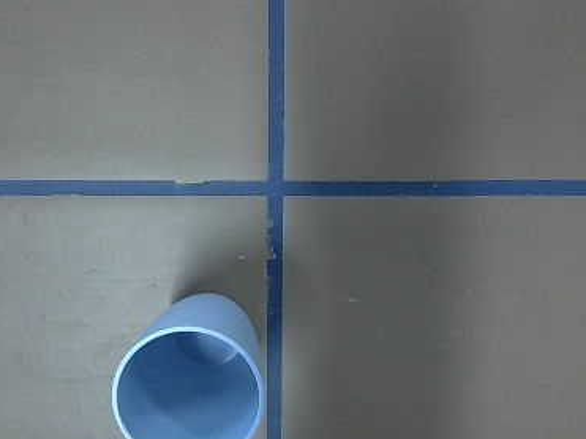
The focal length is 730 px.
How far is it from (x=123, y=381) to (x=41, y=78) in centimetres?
19.6

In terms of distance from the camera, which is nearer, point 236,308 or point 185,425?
point 185,425

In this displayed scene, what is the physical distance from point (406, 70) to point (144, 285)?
0.22m

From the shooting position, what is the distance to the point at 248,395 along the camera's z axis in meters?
0.43

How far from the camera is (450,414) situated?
0.50 metres

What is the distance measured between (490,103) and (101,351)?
29.8cm

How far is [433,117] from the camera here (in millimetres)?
460

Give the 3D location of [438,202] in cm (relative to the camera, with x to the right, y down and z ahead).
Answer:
(9.3, -1.1, 47.0)

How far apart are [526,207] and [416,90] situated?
0.340 feet

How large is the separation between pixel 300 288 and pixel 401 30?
0.17 metres

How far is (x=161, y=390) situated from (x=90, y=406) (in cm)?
8.1

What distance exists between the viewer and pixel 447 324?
19.11 inches

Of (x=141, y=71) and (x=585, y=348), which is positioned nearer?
(x=141, y=71)

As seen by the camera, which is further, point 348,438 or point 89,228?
point 348,438

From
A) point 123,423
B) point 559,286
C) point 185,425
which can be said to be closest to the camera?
point 123,423

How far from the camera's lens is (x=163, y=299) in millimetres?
480

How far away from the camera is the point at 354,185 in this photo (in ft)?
1.53

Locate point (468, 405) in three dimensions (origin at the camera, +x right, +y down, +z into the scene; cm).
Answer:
(11.7, 12.4, 49.6)

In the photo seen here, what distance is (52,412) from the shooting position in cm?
49.3

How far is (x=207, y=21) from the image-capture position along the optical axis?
0.45m

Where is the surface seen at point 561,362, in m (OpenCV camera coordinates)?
(0.178, 0.095, 0.492)

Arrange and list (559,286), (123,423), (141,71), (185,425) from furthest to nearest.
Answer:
(559,286) → (141,71) → (185,425) → (123,423)

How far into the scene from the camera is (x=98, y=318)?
48.1cm
